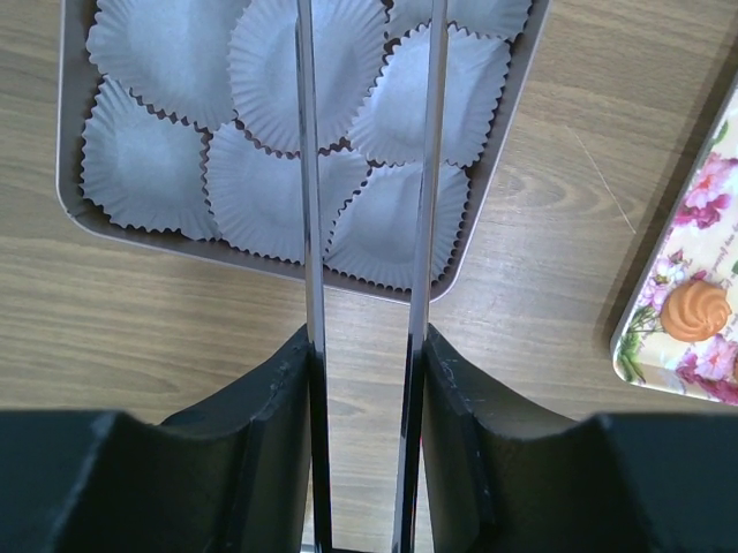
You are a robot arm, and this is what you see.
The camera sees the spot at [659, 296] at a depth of 29.0cm.
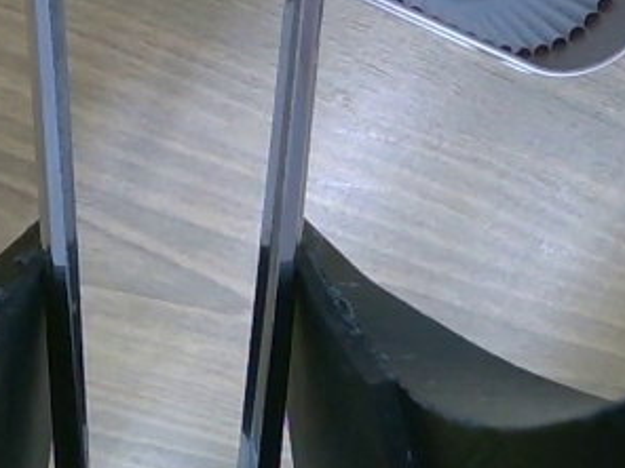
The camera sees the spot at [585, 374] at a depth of 32.8cm.
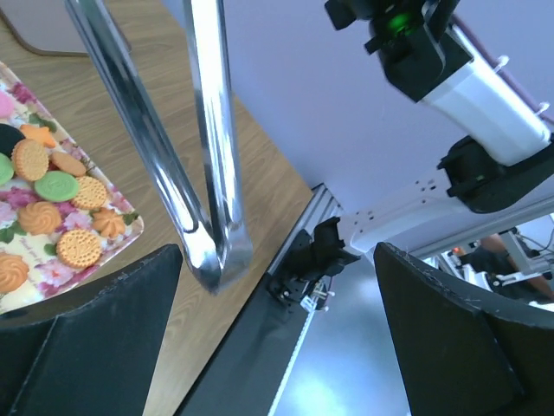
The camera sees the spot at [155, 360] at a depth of 12.3cm.
